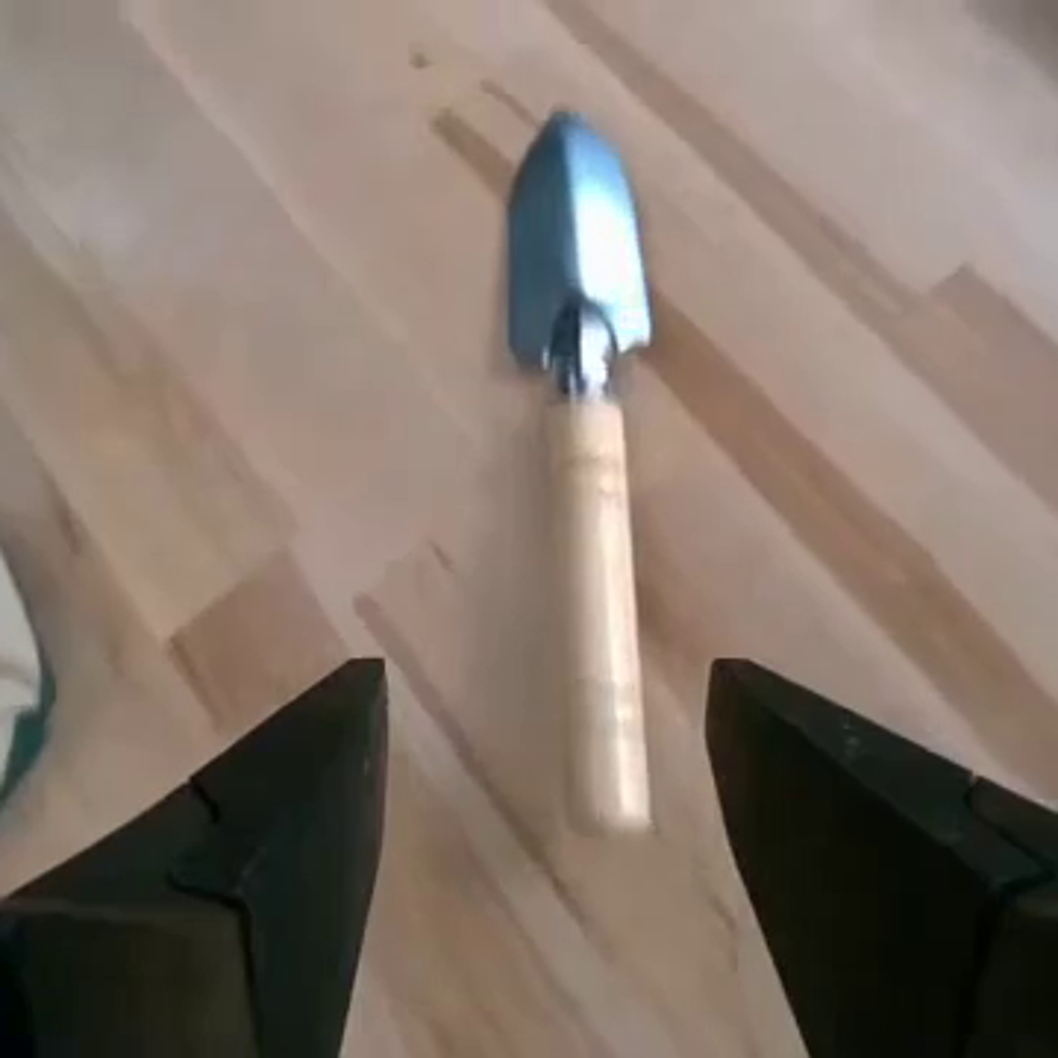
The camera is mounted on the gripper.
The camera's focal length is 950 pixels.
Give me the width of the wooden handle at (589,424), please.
1.5 cm
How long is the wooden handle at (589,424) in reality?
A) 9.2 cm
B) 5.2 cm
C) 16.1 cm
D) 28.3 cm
A
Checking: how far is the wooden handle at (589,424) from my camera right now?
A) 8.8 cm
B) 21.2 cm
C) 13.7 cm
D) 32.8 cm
B
